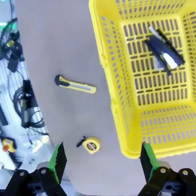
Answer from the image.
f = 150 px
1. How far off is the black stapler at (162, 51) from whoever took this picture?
about 13.7 in
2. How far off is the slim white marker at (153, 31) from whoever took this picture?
about 14.5 in
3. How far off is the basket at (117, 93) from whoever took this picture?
about 11.2 in
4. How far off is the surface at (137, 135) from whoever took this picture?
about 13.8 in
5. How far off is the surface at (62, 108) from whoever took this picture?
about 20.6 in
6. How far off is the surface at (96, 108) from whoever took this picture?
about 19.5 in
